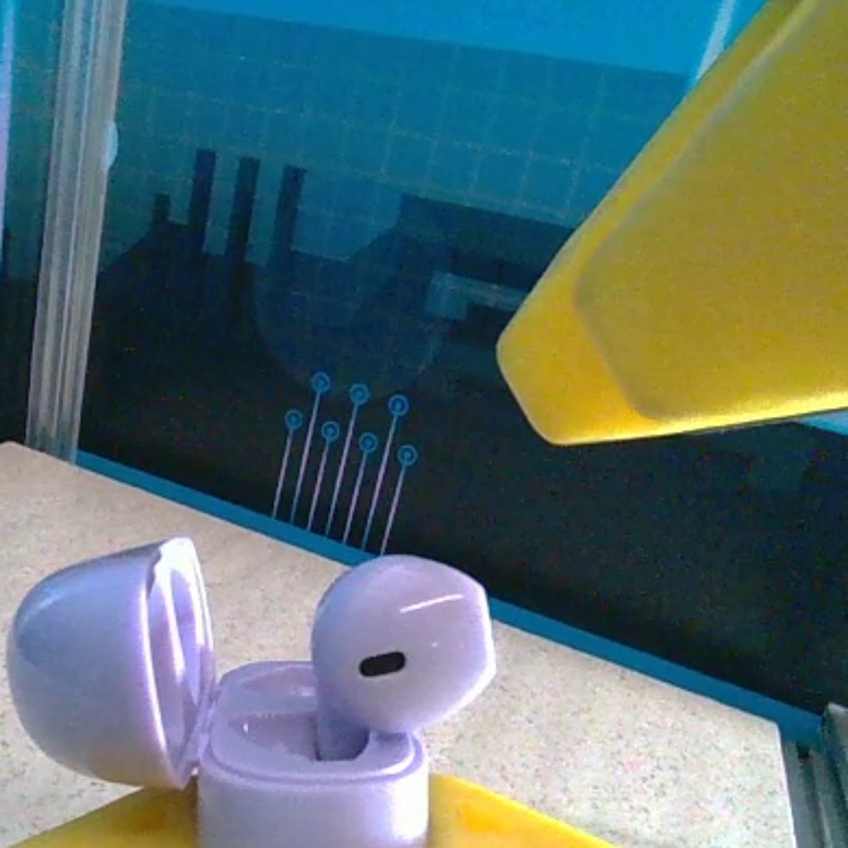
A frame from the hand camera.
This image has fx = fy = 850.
(1) Could you estimate how far the earbud located at (403,631) is from the camera, in cm? Format: JSON
Solution: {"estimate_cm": 7.4}
(2) What's the minimum gripper opening that fits around the earbud located at (403,631), in cm? Format: JSON
Solution: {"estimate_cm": 1.6}
